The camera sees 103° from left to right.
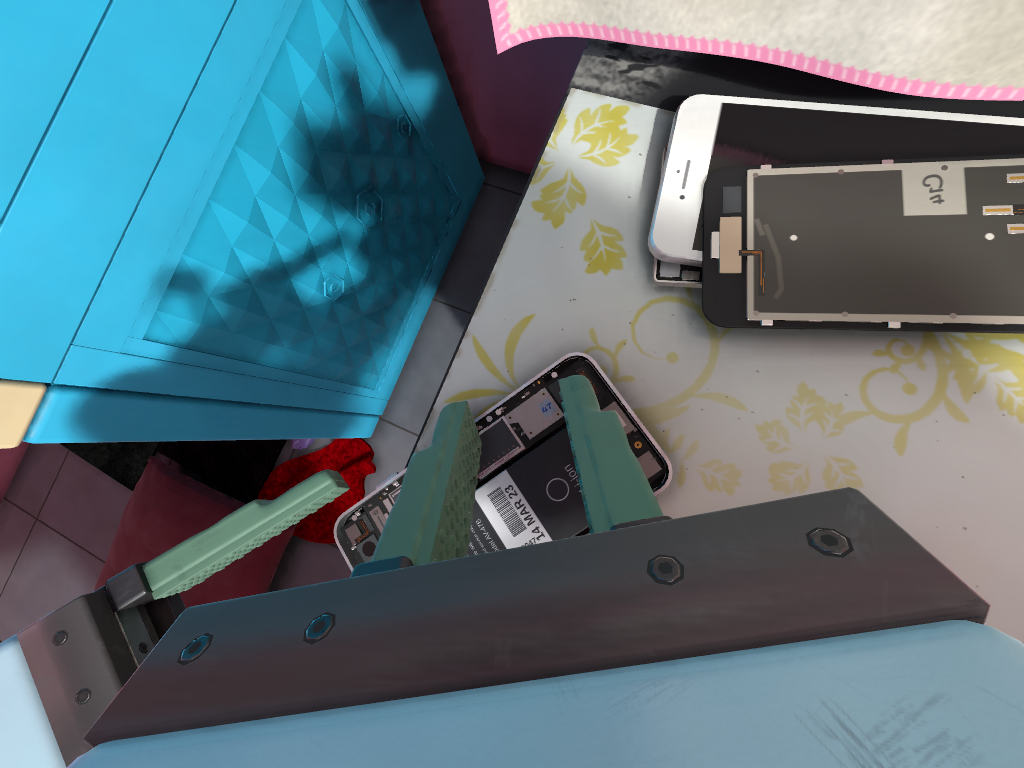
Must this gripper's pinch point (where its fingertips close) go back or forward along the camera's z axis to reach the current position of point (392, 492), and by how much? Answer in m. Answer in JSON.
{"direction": "forward", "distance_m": 0.028}

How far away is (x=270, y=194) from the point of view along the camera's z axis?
0.480 metres

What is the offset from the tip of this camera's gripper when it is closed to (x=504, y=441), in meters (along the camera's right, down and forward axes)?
(-0.006, 0.014, 0.023)

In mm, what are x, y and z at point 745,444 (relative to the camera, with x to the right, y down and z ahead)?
(94, 24, 163)

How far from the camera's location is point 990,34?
11.5cm

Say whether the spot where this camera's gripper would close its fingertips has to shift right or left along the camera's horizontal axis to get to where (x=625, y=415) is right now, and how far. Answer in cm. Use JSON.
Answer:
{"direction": "right", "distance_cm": 4.4}

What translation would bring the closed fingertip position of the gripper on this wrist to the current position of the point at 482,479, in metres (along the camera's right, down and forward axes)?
(-0.015, 0.031, 0.023)

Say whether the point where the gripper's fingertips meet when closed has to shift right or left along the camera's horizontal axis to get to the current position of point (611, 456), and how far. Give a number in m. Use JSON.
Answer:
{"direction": "right", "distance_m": 0.022}

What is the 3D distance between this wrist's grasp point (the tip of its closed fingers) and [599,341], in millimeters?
53

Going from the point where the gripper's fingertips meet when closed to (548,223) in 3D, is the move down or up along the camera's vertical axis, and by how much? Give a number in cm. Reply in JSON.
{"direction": "up", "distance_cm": 8.5}

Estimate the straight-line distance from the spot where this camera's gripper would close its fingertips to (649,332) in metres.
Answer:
0.069

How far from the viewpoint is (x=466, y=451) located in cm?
13.0

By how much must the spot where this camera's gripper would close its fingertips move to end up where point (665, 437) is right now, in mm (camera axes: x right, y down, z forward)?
(61, 12, 16)

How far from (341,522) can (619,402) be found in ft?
0.440

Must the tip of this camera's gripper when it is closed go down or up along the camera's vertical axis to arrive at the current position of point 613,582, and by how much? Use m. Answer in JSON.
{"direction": "down", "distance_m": 0.016}

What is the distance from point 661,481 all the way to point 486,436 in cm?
7.5

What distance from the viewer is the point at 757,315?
15.4 cm

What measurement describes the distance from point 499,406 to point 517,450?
0.067 ft

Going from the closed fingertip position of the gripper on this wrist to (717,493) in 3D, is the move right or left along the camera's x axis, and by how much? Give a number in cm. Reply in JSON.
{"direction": "right", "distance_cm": 8.0}

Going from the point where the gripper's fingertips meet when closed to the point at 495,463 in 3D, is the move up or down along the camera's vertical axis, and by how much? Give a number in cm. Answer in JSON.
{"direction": "down", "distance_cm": 2.3}
